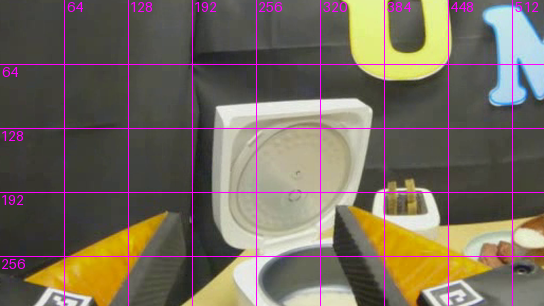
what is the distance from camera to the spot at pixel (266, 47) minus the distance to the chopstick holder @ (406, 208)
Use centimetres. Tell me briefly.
Close to 37.5 cm.
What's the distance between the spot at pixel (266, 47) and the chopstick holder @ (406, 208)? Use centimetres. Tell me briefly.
My estimate is 69.0 cm.
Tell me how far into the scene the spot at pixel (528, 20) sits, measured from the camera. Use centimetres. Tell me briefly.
Close to 69.4 cm.
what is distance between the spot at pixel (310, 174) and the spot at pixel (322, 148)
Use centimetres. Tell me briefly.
4.8 cm or so.
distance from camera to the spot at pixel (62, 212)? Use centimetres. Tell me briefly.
Around 71.5 cm.
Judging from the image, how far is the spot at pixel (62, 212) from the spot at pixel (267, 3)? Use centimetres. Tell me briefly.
The distance is about 92.7 cm.
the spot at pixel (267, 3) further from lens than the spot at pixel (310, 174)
Yes.
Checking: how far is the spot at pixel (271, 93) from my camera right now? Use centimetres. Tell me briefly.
Approximately 101.4 cm.
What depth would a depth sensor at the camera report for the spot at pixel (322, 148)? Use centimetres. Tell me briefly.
The spot at pixel (322, 148) sits about 49.8 cm away.
